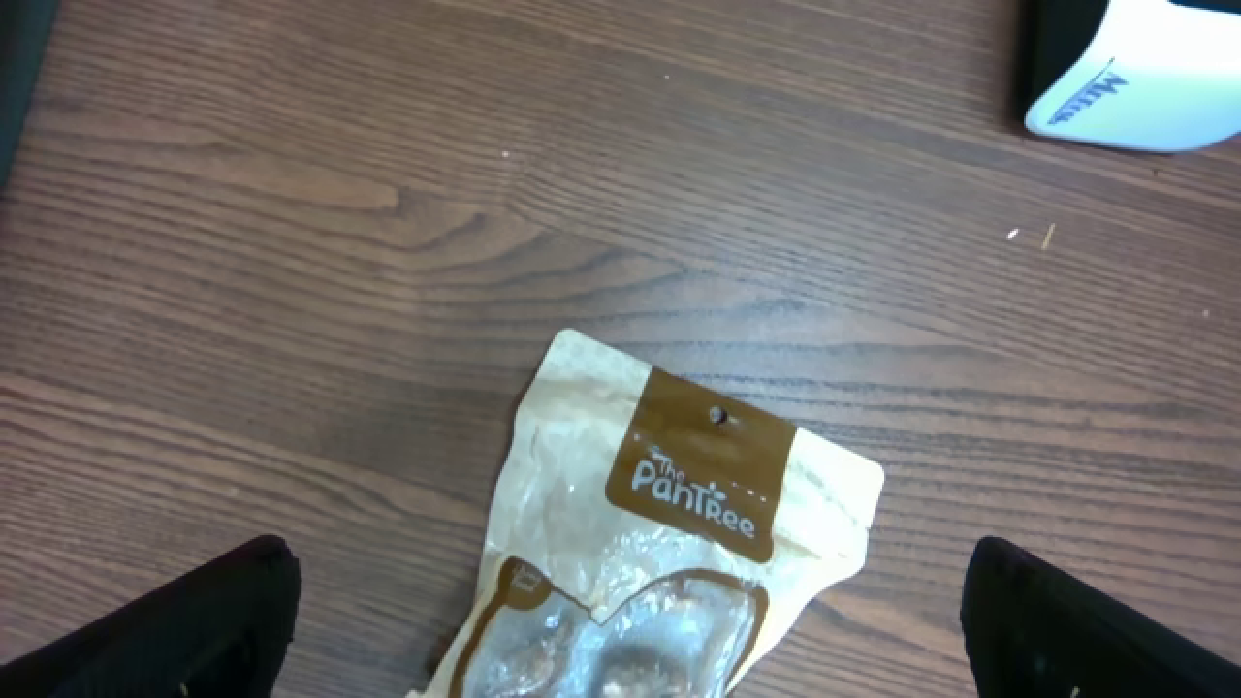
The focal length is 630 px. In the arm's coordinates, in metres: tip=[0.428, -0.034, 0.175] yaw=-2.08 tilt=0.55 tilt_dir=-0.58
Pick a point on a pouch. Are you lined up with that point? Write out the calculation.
Pouch: at (668, 514)
Where the gripper would land: (602, 471)
Error right in the image ~ 0.025 m
Error up in the image ~ -0.016 m
Image right, in the arm's axes = (cos(yaw), sin(yaw)) = (cos(-2.08), sin(-2.08)) = (-0.487, -0.873)
Image up, in the arm's axes = (-sin(yaw), cos(yaw)) = (0.873, -0.487)
Move = error right * image right + error up * image up = 0.025 * (-0.487, -0.873) + (-0.016) * (0.873, -0.487) = (-0.026, -0.014) m
Goal = tip + move = (0.428, -0.034) + (-0.026, -0.014) = (0.402, -0.048) m
Distance to move = sqrt((-0.026)**2 + (-0.014)**2) = 0.030 m
Lined up (within 0.02 m)? 0.030 >= 0.02, so no
